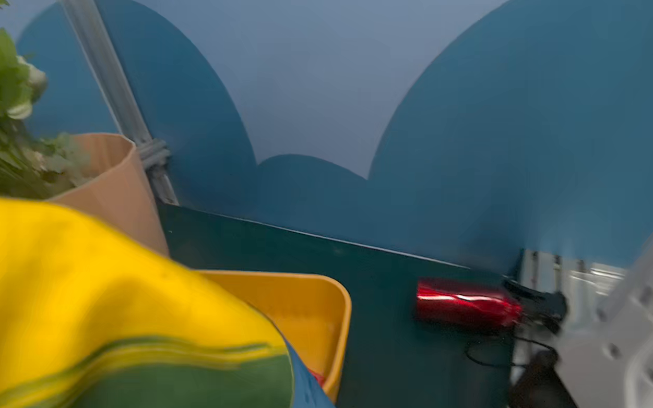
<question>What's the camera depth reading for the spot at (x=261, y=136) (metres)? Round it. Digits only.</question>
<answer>0.58</answer>
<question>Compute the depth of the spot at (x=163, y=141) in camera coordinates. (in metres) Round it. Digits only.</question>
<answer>0.66</answer>
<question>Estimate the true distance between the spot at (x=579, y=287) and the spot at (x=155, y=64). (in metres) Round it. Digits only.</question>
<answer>0.68</answer>
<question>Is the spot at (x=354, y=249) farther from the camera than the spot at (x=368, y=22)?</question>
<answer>yes</answer>
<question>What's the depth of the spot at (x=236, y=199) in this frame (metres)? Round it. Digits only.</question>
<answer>0.66</answer>
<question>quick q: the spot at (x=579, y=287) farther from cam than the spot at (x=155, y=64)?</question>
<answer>no</answer>
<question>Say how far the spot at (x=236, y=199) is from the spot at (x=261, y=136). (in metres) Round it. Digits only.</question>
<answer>0.14</answer>
